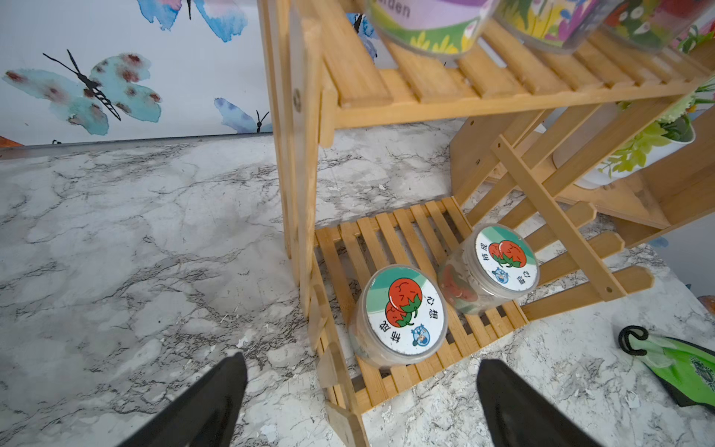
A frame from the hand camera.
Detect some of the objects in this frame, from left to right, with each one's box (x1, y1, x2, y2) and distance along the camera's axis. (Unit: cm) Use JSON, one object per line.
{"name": "wooden shelf rack", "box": [258, 0, 715, 446], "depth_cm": 29.6}
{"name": "clear plastic jar", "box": [348, 264, 448, 368], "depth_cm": 22.4}
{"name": "clear plastic jar", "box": [364, 0, 499, 60], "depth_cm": 9.4}
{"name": "clear plastic jar", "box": [438, 224, 539, 314], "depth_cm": 27.1}
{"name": "clear plastic jar", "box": [495, 0, 619, 54], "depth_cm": 12.0}

